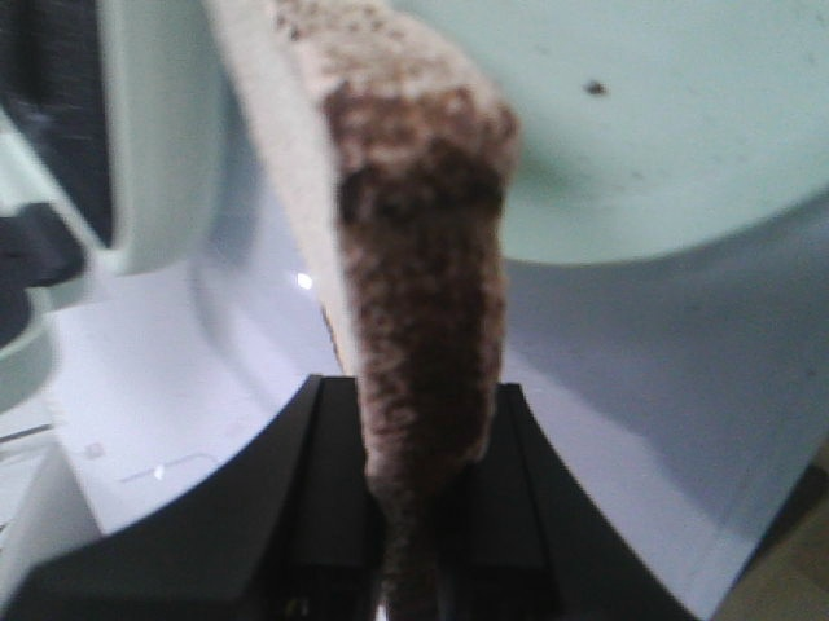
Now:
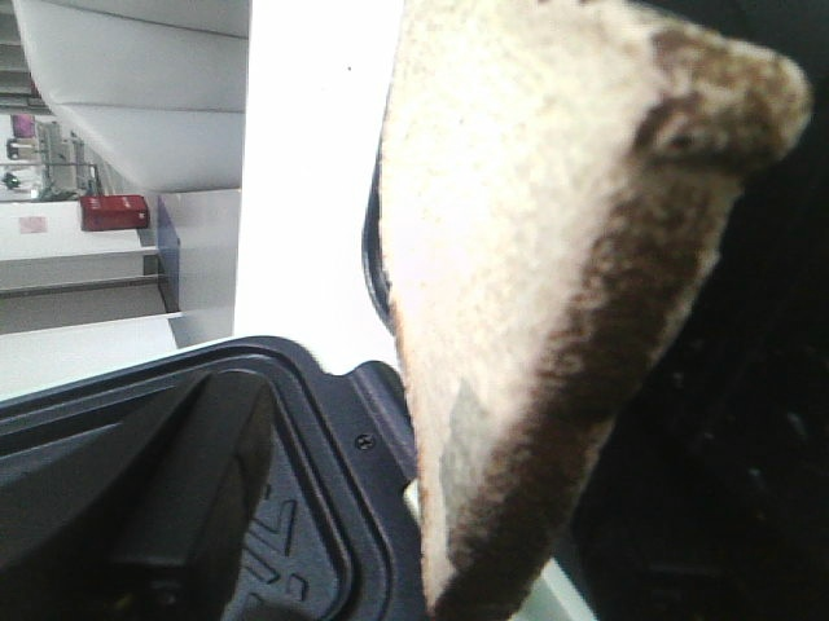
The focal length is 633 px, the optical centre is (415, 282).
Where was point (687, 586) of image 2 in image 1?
out of view
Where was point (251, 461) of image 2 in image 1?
on the gripper
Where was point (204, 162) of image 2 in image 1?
out of view
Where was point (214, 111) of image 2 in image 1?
out of view
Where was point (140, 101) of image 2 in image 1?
out of view
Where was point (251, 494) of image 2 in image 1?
on the gripper
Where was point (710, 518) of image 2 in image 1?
out of view
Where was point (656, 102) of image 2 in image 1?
moved
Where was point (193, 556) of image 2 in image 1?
out of view
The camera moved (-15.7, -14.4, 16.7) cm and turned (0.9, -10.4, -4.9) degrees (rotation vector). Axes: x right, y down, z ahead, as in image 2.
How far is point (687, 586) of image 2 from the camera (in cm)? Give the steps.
In image 1: out of view, so can't triangulate
Depth ≈ 7.2 cm
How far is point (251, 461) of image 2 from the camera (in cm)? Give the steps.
In image 1: it moves with the camera, so can't triangulate
Depth ≈ 10.2 cm
